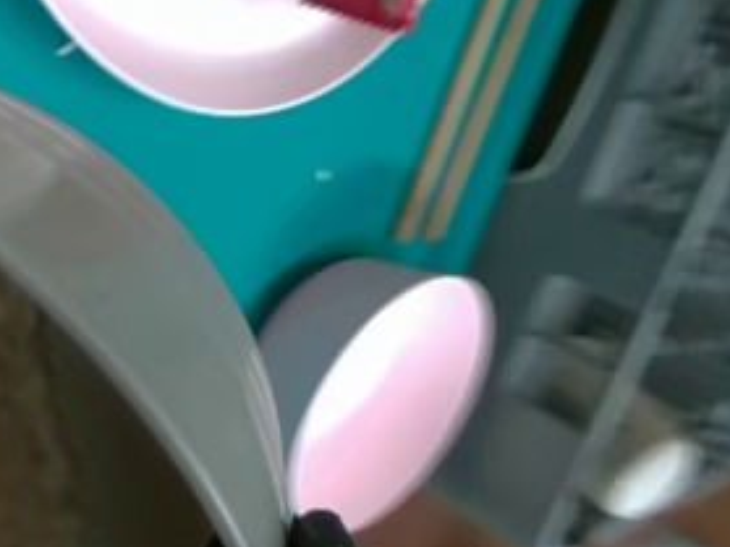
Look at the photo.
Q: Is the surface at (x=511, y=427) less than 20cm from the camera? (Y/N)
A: N
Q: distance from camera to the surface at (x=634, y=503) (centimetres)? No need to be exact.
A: 48
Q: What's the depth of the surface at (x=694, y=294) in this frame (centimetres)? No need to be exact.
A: 68
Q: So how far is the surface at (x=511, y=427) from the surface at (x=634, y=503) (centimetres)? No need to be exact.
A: 11
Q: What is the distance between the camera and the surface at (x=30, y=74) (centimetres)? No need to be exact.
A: 22
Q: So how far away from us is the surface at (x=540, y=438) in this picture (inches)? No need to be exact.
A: 16
